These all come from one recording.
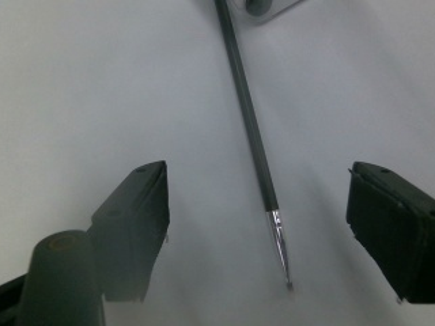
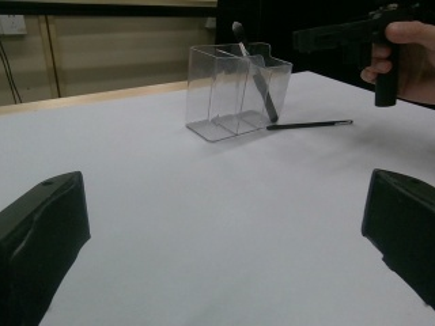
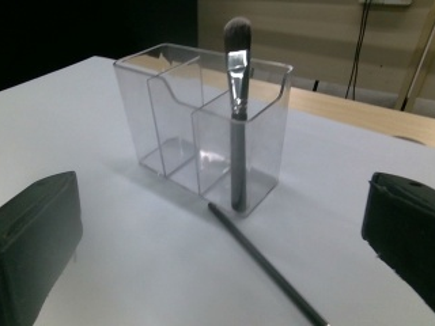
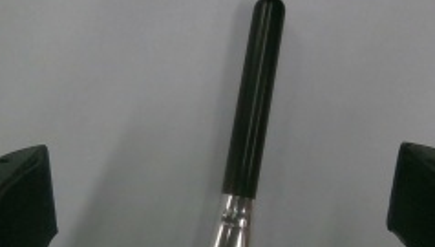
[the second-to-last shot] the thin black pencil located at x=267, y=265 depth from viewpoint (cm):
19
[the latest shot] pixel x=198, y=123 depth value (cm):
15
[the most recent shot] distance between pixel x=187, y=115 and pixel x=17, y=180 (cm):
8
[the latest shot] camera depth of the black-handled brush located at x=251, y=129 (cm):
14
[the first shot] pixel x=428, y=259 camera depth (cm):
6
